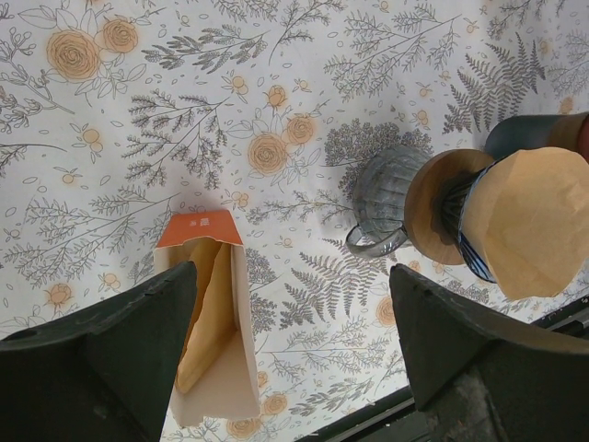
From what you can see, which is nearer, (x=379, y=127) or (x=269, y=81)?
(x=269, y=81)

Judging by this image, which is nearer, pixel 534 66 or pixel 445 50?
pixel 445 50

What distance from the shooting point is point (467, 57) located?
0.397 meters

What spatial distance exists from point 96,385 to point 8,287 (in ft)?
1.056

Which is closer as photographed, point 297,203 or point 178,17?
point 178,17

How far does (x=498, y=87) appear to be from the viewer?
1.363ft

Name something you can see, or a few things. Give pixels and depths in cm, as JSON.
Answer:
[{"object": "dripper", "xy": [465, 230], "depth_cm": 24.2}, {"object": "coffee filter", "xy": [534, 230], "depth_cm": 27.3}, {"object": "filter box", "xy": [216, 313], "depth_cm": 30.7}]

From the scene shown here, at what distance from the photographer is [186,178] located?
339 millimetres

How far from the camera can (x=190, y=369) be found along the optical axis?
0.904ft

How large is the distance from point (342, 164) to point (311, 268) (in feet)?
0.383

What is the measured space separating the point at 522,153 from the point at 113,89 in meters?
0.318

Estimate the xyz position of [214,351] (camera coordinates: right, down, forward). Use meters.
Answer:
(-0.070, 0.109, 0.308)

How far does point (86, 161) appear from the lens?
0.313 meters

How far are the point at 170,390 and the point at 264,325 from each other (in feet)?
0.910

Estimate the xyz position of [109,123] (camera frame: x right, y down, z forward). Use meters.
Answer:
(-0.163, -0.088, 0.312)

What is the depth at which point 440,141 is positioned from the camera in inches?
16.03

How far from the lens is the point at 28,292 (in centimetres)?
32.0

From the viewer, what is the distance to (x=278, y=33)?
337 millimetres
